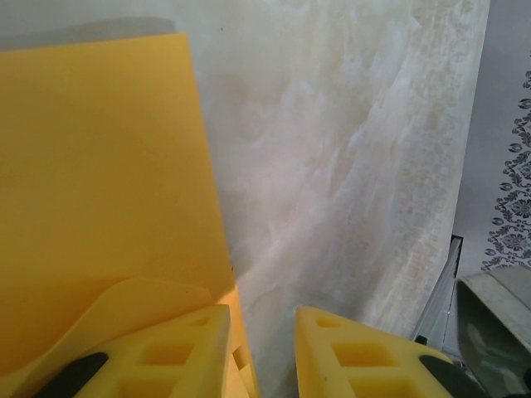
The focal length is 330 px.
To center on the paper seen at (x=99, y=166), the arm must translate left.
